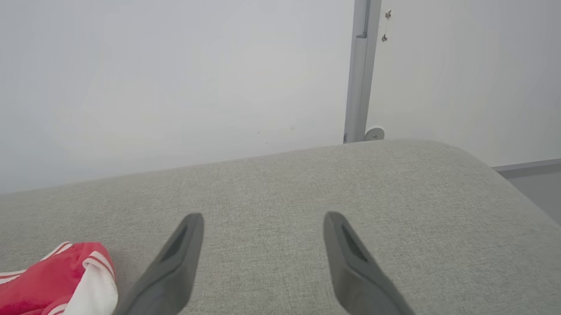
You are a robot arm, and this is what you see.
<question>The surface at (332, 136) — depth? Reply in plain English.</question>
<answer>Maybe 59.7 cm.</answer>
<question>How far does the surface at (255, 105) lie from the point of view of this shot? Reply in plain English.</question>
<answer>Roughly 53.4 cm.</answer>
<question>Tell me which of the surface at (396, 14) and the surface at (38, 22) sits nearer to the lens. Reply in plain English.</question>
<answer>It looks like the surface at (38, 22) is nearer.</answer>
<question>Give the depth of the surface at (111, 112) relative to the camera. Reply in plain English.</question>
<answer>It's about 48.9 cm away.</answer>
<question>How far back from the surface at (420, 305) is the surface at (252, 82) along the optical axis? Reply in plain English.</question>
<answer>by 29.1 cm</answer>
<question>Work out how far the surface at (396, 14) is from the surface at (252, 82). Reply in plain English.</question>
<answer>Estimated: 29.0 cm.</answer>
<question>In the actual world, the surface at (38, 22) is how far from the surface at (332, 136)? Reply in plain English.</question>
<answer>51.2 cm</answer>
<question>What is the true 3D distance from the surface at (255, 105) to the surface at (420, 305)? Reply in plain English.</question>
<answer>The distance is about 40.2 cm.</answer>
